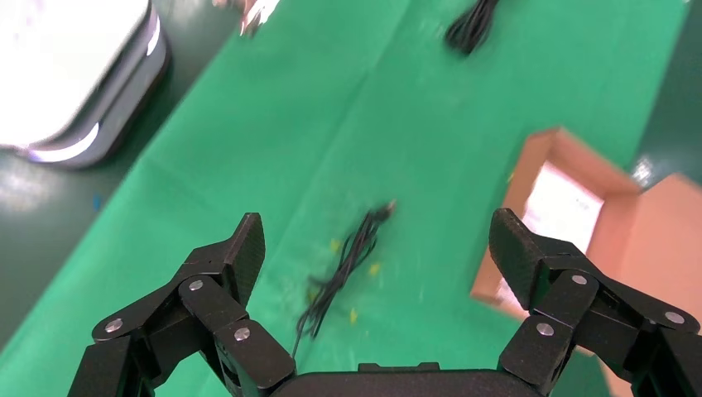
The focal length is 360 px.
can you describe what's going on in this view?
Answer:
a black two-fingered gripper is held open over a green sheet spread on a dark surface. there are dark bundled cords on the sheet, a cardboard box on the right, and a rounded white and grey object in the upper left corner.
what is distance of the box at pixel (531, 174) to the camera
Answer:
46.9 cm
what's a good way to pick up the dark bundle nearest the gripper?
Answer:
pinch across its middle
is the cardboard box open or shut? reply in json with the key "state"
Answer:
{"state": "open"}
